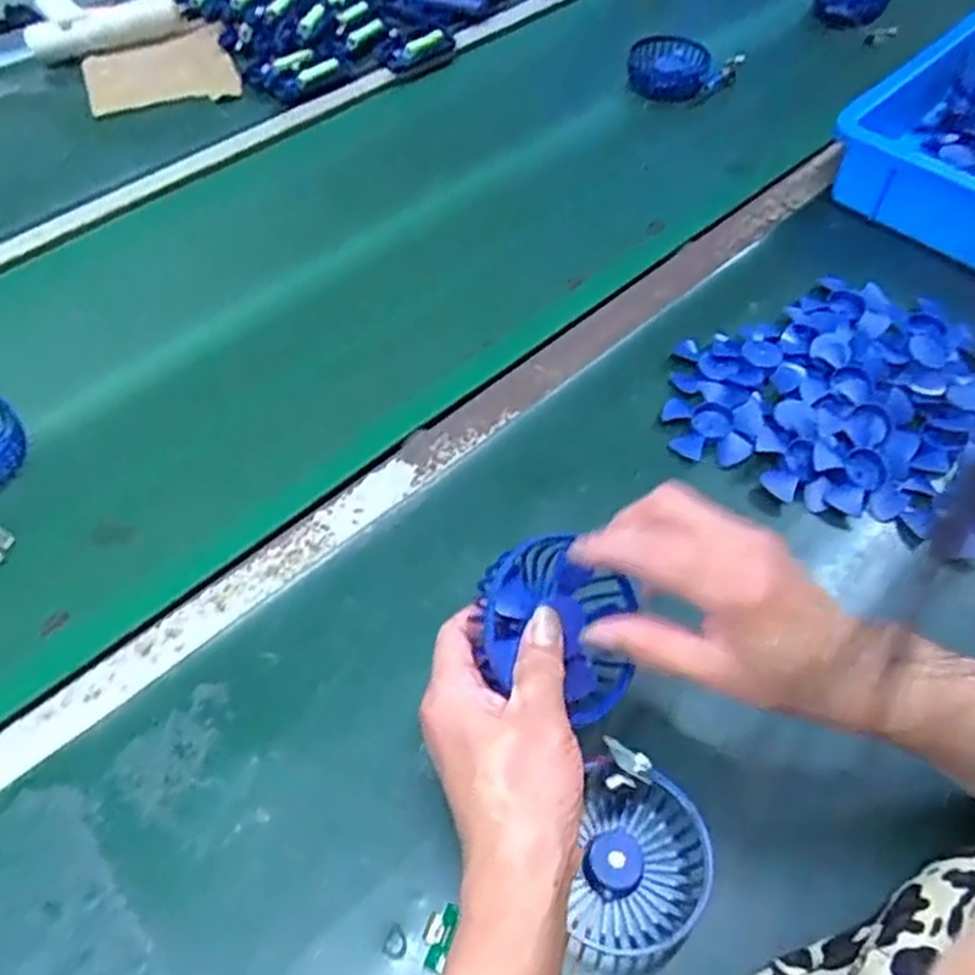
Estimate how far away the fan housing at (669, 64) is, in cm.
91.7
